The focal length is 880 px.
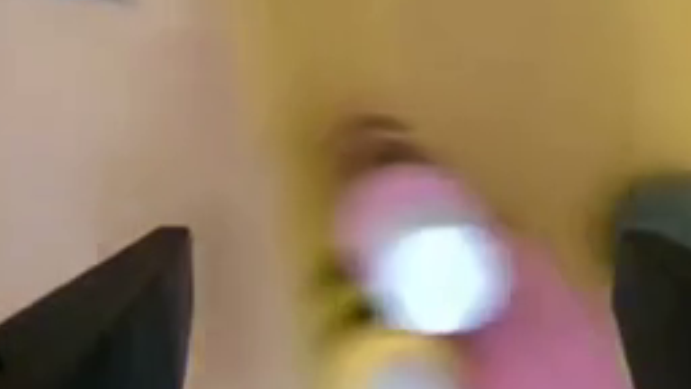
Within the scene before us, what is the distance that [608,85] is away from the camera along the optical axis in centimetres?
29.7

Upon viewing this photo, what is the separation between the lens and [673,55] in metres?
0.296

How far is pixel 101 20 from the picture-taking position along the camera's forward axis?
0.872 feet

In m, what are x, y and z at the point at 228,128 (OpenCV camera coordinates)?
(-0.038, -0.022, 0.284)

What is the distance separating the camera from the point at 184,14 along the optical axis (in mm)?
269

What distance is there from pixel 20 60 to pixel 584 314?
7.20 inches

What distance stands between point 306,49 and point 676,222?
130mm

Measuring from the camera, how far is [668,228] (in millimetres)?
282

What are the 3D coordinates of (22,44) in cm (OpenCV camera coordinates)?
(-10.0, -4.6, 26.5)

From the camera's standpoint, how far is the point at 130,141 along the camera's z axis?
0.280m

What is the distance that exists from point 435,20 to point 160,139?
0.318 ft

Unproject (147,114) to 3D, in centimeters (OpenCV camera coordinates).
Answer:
(-6.4, -2.6, 27.8)

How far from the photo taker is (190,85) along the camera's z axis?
277 millimetres

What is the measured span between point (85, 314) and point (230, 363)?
0.782 feet

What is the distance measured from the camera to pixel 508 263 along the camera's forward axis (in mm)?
262

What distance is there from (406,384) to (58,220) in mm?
133

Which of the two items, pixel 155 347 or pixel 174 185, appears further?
pixel 174 185

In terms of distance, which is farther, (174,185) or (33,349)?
(174,185)

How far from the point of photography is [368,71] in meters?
0.283
